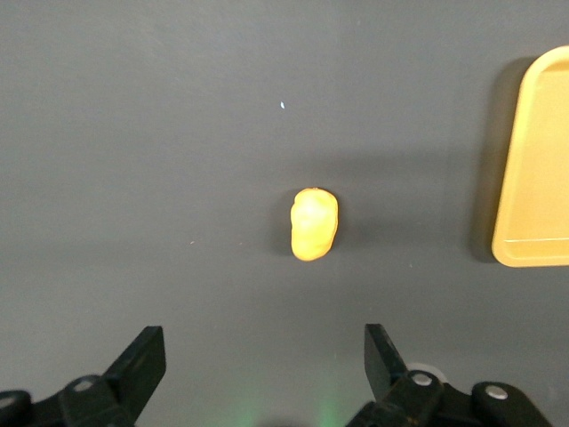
From where the picture was taken, point 260,400 is about 0.576 metres away.
From where the picture was taken, the potato at pixel 314,223 is about 0.407 metres away.
From where the picture was taken, point 351,17 is about 0.373 metres away.
From where the picture was taken, point 171,182 is about 0.442 metres away.
From where the picture was taken, point 322,156 is about 0.429 metres away.
From where the picture was taken, point 60,358 is about 0.549 metres away.
As the crow flies, the potato at pixel 314,223 to point 260,400 is 0.353 metres.
